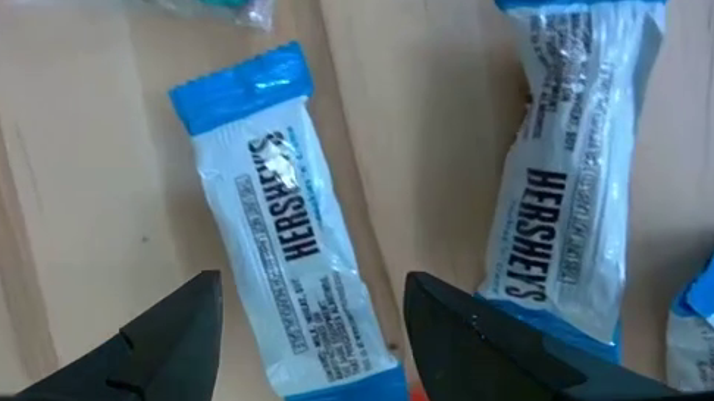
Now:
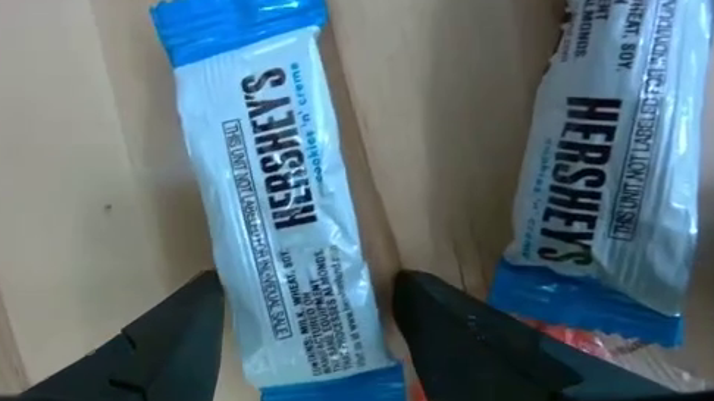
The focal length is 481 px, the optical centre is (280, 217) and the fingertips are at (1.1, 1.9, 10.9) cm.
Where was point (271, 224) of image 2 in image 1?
[282, 258]
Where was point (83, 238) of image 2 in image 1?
[121, 264]
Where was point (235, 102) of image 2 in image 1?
[245, 160]
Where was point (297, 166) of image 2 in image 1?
[299, 209]
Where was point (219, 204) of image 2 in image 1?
[238, 244]
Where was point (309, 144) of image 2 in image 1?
[308, 190]
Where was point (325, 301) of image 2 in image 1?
[332, 318]
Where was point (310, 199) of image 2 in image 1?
[312, 234]
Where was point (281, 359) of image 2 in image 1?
[300, 369]
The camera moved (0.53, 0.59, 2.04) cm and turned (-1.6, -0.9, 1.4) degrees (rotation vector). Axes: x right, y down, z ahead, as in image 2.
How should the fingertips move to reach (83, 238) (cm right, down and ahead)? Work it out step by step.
In image 1: (121, 264)
Lens distortion: small
With the camera's turn undone = (121, 264) rotated by (1.6, 0.9, -1.4) degrees = (131, 254)
Parallax in x = 131 − 83 = 48 px
Pixels from centre = 131 − 280 = -149 px
Depth = (focal length × move right − pixels from centre × move ahead) ÷ parallax = (481 × 0.53 − (-149) × 2.04) ÷ 48 = (254.93 − (-303.96)) ÷ 48 = 558.89 ÷ 48 = 11.6 cm
Right of the camera = (x − centre x) × depth ÷ focal length = (83 − 280) × 11.6 ÷ 481 = -4.8 cm
Down from the camera = (y − centre y) × depth ÷ focal length = (238 − 217) × 11.6 ÷ 481 = 0.5 cm
Offset = (right, down, depth) − fingertips = (-4.8, 0.5, 11.6) − (1.1, 1.9, 10.9) = (-5.9, -1.4, 0.7) cm
Between the fingers? no
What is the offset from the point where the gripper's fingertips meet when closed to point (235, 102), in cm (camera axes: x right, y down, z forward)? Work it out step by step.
In image 1: (245, 160)
Lens distortion: small
With the camera's turn undone = (245, 160) rotated by (1.6, 0.9, -1.4) degrees = (251, 147)
Parallax in y = 147 − 102 = 45 px
Pixels from centre = 147 − 217 = -70 px
Depth = (focal length × move down − pixels from centre × move ahead) ÷ parallax = (481 × 0.59 − (-70) × 2.04) ÷ 45 = (283.79 − (-142.8)) ÷ 45 = 426.59 ÷ 45 = 9.5 cm
Right of the camera = (x − centre x) × depth ÷ focal length = (235 − 280) × 9.5 ÷ 481 = -0.9 cm
Down from the camera = (y − centre y) × depth ÷ focal length = (102 − 217) × 9.5 ÷ 481 = -2.3 cm
Offset = (right, down, depth) − fingertips = (-0.9, -2.3, 9.5) − (1.1, 1.9, 10.9) = (-2.0, -4.2, -1.4) cm
Between the fingers? no
